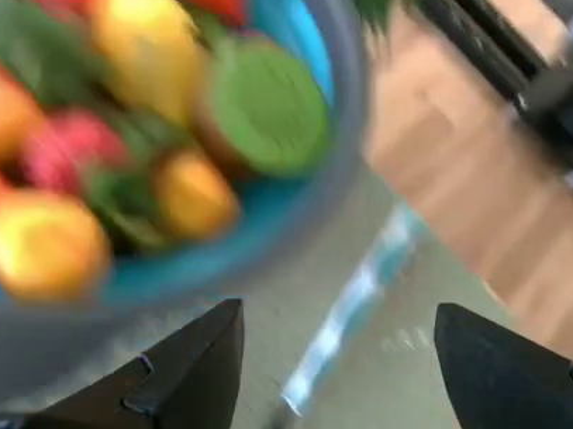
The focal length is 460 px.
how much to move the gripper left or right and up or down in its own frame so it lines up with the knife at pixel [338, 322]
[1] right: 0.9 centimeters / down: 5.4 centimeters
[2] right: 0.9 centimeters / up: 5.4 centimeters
[1]
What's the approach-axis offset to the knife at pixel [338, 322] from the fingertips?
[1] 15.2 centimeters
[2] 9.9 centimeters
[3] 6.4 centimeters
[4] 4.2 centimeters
[2]
